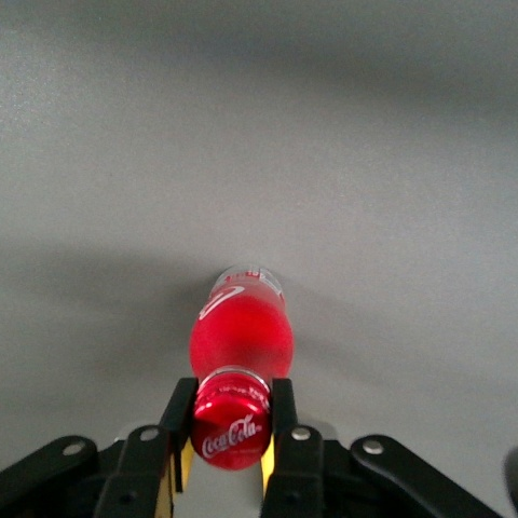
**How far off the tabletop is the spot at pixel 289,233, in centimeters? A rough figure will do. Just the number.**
0

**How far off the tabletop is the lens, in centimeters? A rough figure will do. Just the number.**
29

